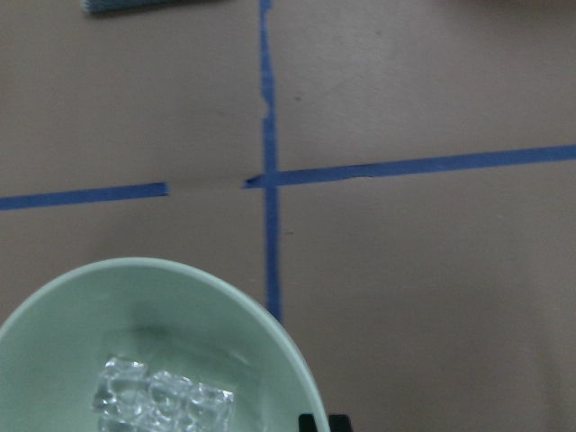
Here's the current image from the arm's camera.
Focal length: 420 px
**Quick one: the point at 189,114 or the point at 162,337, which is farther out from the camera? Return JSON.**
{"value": "point at 189,114"}

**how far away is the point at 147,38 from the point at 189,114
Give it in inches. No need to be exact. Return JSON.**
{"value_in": 3}

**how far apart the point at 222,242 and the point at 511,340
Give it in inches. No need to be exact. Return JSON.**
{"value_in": 7}

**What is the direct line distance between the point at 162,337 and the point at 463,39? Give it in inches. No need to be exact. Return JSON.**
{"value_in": 11}

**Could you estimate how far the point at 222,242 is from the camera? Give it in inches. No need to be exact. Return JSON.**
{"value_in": 11}

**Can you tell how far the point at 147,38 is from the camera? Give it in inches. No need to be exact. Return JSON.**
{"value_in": 12}

